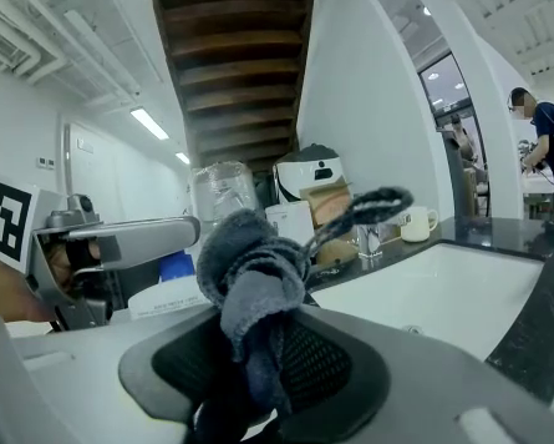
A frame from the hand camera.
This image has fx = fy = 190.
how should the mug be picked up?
Grip it by the handle or around the body, keep it upright, and lift it clear of the things next to it.
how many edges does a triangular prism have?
A triangular prism has nine edges.
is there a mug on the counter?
Yes, a light-colored mug is sitting on the dark counter near the wall.
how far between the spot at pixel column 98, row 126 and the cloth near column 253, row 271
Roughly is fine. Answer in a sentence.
The cloth near column 253, row 271 lies at a distance from the spot at pixel column 98, row 126 of about 3.1 m.
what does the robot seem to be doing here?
It seems to be holding a dark, bunched-up cloth by a sink, perhaps to hang it up or wipe something.
